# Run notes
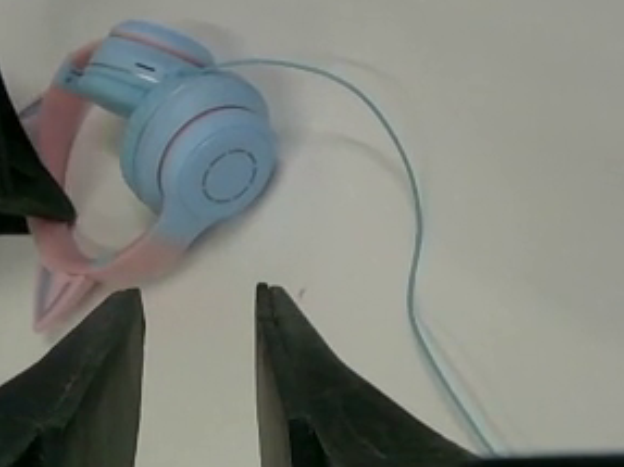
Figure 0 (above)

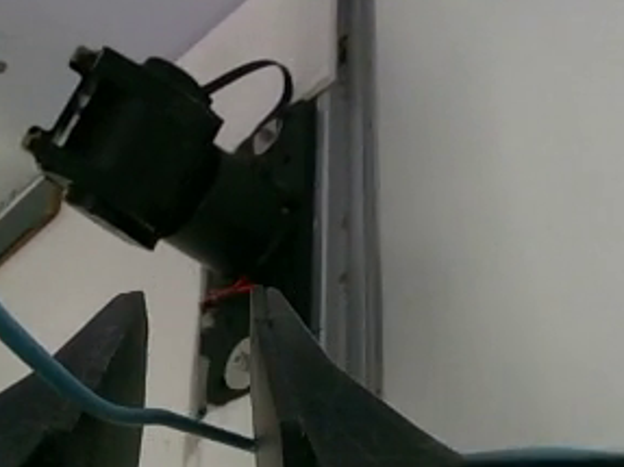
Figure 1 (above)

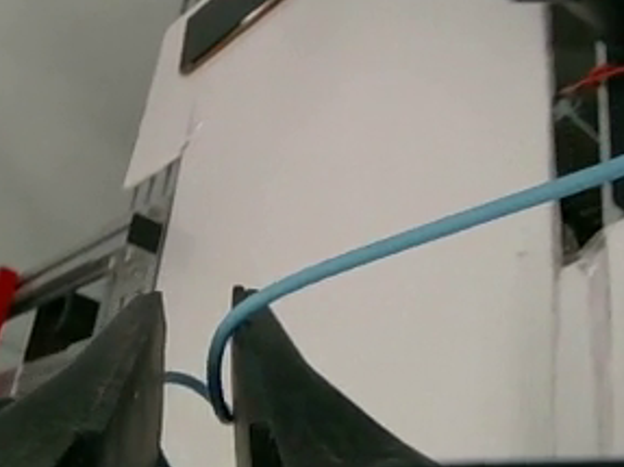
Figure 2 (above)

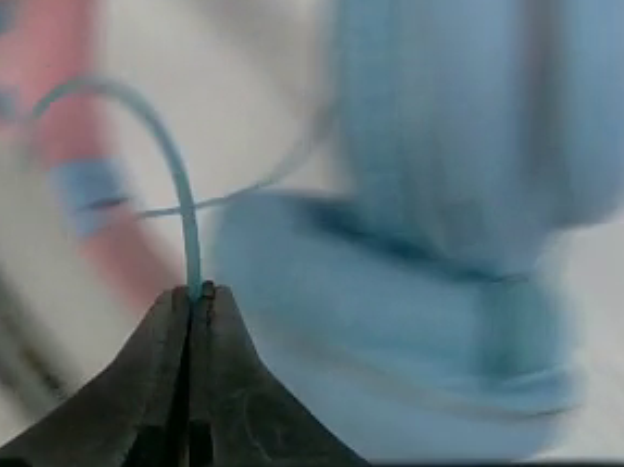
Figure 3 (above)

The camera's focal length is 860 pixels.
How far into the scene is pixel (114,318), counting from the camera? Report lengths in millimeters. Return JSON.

{"value_mm": 395}

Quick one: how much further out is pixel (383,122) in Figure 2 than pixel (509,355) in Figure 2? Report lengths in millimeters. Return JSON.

{"value_mm": 144}

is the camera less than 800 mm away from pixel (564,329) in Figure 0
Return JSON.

{"value": true}

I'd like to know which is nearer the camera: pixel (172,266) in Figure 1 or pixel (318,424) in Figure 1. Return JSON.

{"value": "pixel (318,424) in Figure 1"}

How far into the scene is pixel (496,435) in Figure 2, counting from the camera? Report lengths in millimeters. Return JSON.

{"value_mm": 377}

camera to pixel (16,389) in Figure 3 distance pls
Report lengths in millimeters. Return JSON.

{"value_mm": 401}

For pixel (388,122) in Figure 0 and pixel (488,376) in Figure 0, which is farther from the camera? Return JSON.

{"value": "pixel (388,122) in Figure 0"}

